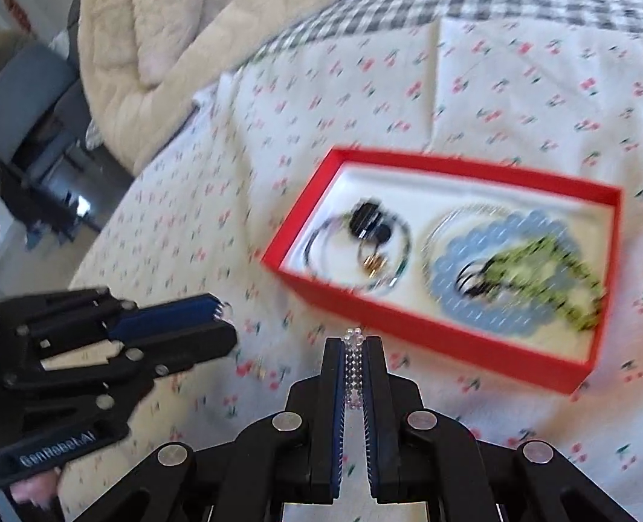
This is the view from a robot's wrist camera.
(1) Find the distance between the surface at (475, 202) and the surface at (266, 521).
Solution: 179 mm.
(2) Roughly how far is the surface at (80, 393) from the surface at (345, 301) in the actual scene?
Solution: 131 mm.
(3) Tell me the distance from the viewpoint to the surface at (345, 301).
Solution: 184 mm.
